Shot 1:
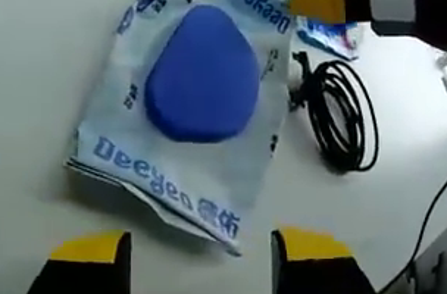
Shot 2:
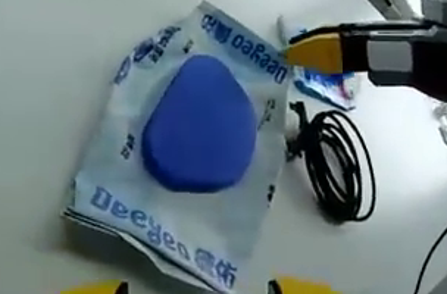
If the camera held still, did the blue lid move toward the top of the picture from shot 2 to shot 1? Yes
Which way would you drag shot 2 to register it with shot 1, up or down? Up
